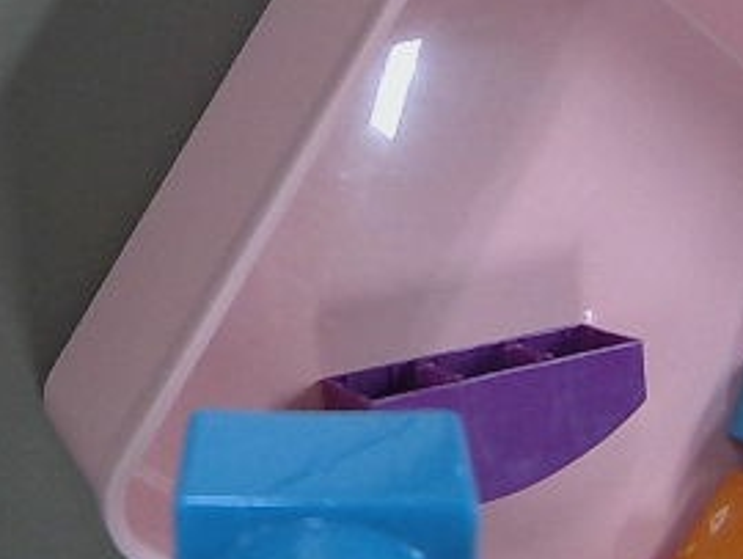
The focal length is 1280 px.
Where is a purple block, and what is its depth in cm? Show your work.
Position in the image: (540, 397)
Endpoints: (476, 348), (506, 494)
Size in the image = sqrt((506 - 476)^2 + (494 - 348)^2) = 149 px
Real size: about 4.8 cm
Distance from the camera = focal length * real size / size in the image = 1280 * 4.8 / 149 = 41.2 cm
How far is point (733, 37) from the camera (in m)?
0.442
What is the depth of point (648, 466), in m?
0.438
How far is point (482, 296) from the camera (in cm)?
41.2
